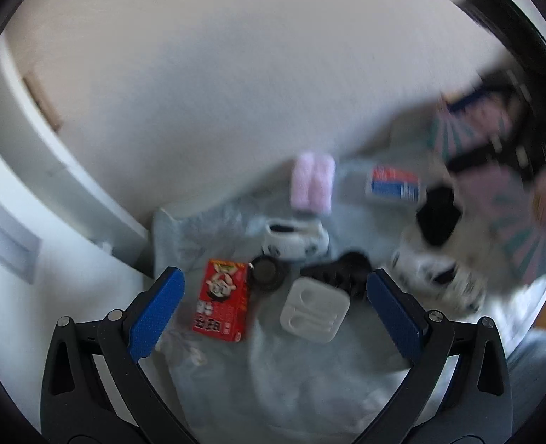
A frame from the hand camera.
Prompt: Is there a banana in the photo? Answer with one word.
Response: No

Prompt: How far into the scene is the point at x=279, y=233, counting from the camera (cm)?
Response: 24.1 cm.

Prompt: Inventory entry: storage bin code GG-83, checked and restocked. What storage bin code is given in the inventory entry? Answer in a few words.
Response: GG-83

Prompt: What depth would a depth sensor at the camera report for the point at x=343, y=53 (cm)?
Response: 17.5 cm.

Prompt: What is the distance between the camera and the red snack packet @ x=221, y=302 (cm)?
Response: 22.4 cm.

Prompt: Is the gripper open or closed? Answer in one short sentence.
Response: The gripper is open.

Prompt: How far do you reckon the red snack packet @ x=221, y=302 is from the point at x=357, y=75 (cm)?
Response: 30.7 cm.

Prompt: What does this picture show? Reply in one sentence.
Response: A wrist or gripper camera looks down past two black-and-blue fingertips at an assortment of small items scattered on a pale, wrinkled surface.

